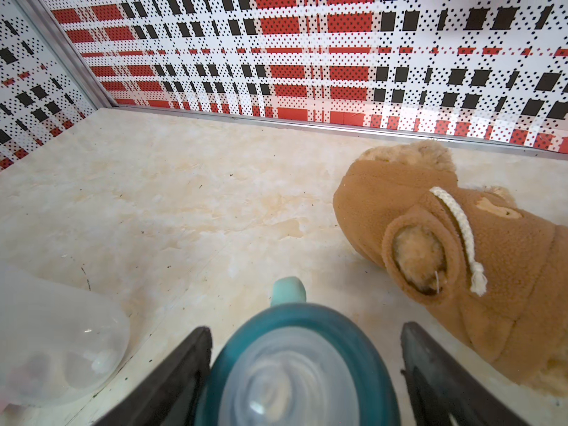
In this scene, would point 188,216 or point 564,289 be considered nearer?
point 564,289

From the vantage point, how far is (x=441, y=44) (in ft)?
1.033

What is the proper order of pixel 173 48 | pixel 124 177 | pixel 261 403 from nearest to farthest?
pixel 261 403, pixel 124 177, pixel 173 48

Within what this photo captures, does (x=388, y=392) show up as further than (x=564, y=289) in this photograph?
No

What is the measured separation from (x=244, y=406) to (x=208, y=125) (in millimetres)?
493

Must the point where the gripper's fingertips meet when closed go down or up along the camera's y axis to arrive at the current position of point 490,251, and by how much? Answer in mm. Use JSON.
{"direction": "up", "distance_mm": 27}

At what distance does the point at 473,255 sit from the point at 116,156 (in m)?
0.565

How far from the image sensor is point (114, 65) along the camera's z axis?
0.585m

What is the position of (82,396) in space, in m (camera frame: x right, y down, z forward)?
(-0.173, 0.148, 0.225)

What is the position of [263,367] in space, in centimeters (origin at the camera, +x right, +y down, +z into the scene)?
(-0.6, 4.7, 8.0)

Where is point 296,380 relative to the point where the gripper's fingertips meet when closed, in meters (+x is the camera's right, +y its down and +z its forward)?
(-0.005, 0.000, -0.020)

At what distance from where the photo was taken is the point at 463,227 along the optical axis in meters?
0.151

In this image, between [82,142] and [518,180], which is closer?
[518,180]

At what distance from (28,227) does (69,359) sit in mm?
294

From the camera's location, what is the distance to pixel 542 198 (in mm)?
257

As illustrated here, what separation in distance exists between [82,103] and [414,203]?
815mm

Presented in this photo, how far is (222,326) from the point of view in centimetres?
24.2

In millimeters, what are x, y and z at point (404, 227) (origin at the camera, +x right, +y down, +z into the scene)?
(71, 8, 135)

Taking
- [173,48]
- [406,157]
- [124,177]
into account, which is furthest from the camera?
[173,48]

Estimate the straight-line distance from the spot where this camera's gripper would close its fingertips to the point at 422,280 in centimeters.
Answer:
7.8

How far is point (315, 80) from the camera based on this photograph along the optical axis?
42.9 centimetres

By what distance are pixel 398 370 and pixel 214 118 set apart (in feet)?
1.740

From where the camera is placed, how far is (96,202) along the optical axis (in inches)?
15.74

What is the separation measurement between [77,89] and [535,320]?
89.6 cm

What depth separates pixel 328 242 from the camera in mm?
278

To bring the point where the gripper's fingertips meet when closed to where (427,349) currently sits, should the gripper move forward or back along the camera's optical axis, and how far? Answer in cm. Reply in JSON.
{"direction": "back", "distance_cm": 2.1}

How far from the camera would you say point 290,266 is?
0.881 ft
